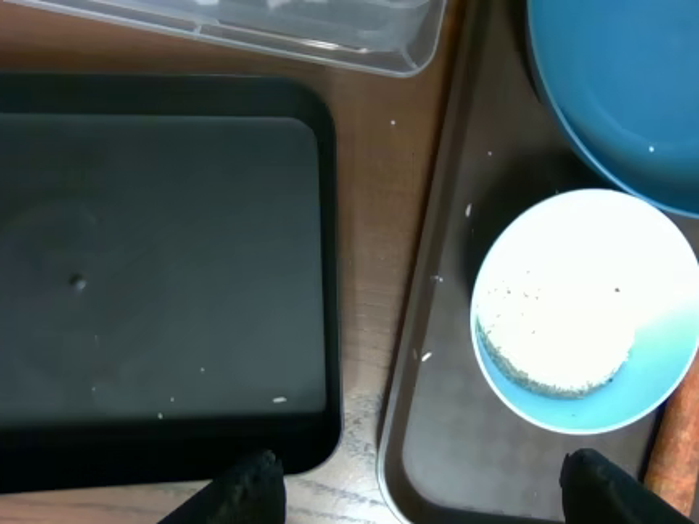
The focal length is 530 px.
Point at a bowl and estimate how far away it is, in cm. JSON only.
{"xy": [593, 236], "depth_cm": 28.0}
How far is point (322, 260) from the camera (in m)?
0.280
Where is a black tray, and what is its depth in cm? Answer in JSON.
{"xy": [119, 345], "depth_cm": 27.1}
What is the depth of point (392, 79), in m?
0.275
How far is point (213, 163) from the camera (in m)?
0.268
